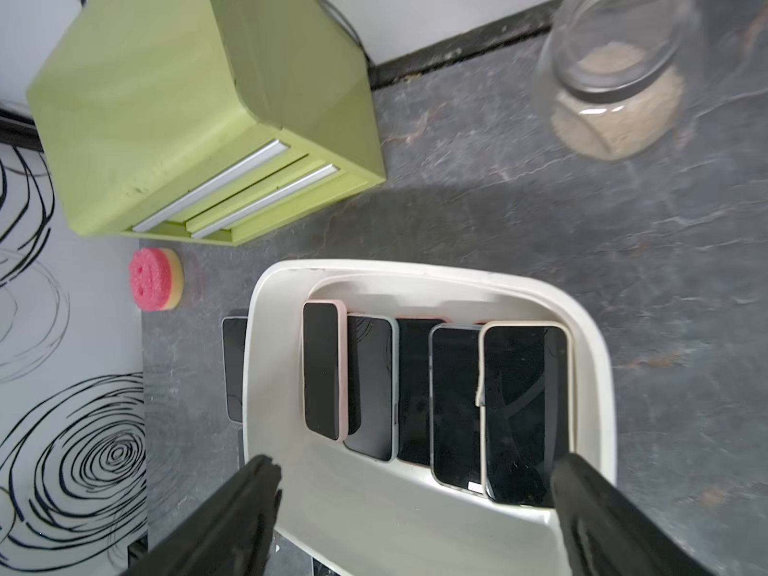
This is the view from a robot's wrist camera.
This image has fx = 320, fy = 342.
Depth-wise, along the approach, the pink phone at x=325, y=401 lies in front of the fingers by 21.6 centimetres.
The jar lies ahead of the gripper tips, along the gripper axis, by 15.0 centimetres.
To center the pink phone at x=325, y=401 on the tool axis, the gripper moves 10.8 centimetres left and 19.0 centimetres down.
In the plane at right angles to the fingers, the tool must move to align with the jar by 11.1 centimetres right and 11.2 centimetres up.
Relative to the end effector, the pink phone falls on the left.
